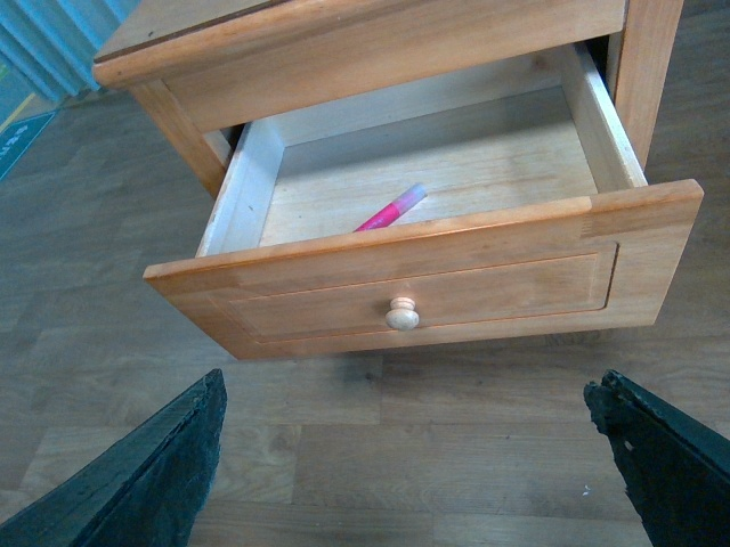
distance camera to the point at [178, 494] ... 8.0 centimeters
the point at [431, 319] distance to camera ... 35.9 centimeters
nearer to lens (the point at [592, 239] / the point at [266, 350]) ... the point at [592, 239]
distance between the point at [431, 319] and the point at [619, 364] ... 37.3 centimeters
